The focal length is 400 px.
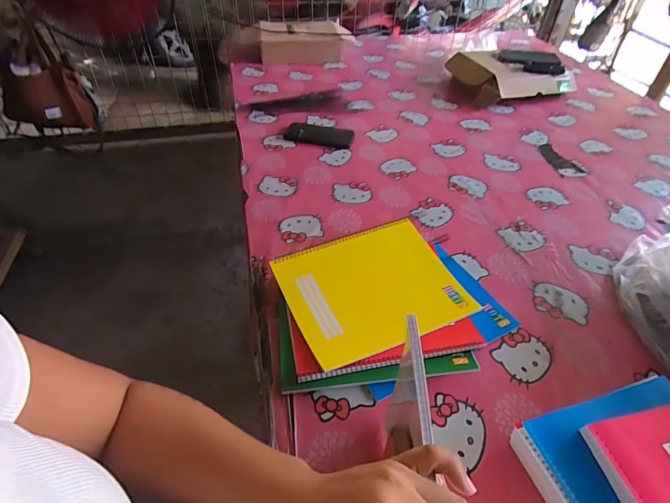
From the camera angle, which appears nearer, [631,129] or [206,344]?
[631,129]

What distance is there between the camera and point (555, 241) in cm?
71.6

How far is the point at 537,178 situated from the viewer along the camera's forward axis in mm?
858

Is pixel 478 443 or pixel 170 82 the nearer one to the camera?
pixel 478 443

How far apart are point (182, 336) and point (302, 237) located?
1236 millimetres

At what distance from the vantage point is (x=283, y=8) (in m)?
1.71

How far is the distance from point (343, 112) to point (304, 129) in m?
0.15

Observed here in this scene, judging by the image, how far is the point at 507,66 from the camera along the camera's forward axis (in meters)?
1.16

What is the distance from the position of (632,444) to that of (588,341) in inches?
8.23

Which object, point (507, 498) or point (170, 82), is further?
point (170, 82)

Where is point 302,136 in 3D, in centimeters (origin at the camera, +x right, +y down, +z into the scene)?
(-8.0, -28.2, 97.6)

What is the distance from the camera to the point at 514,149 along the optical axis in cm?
94.6

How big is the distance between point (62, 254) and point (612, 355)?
79.63 inches

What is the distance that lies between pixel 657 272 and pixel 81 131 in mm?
1813

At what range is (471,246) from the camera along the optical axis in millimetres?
700

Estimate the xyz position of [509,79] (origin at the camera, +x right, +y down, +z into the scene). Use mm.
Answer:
(500, -494, 1132)

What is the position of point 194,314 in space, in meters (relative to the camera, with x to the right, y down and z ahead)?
(-0.619, 0.279, 1.750)

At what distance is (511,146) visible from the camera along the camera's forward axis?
960mm

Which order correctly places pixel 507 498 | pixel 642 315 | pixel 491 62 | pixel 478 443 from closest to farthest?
1. pixel 507 498
2. pixel 478 443
3. pixel 642 315
4. pixel 491 62

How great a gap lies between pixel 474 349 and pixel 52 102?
1.59 metres

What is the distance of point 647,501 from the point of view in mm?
356

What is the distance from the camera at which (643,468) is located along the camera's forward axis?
37.3 cm

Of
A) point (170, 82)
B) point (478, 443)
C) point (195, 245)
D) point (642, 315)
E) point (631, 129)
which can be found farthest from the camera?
point (170, 82)
